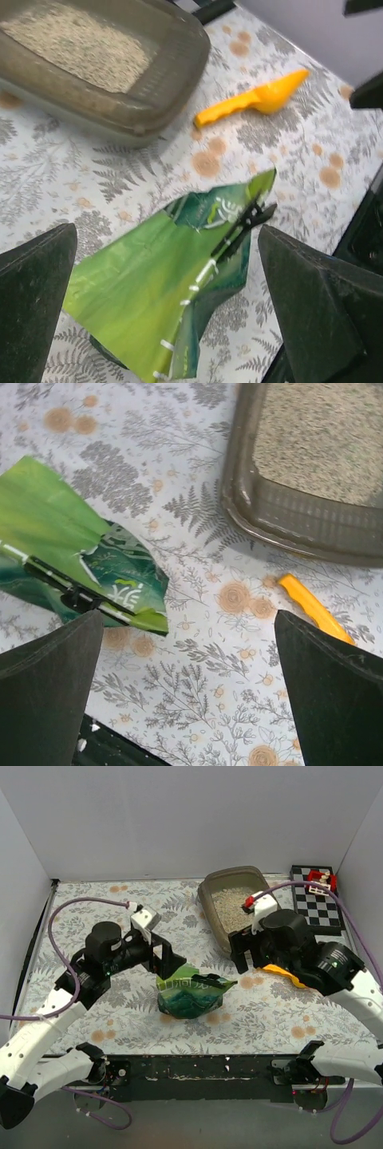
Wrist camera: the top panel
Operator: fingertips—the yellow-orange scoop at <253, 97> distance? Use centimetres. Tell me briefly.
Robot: 43.4 cm from the fingertips.
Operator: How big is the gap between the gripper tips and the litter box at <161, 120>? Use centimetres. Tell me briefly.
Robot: Close to 29.2 cm.
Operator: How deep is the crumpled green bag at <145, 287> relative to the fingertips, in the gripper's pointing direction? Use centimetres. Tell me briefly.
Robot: 2.4 cm from the fingertips.
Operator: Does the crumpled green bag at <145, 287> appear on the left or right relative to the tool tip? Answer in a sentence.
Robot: I'm going with left.
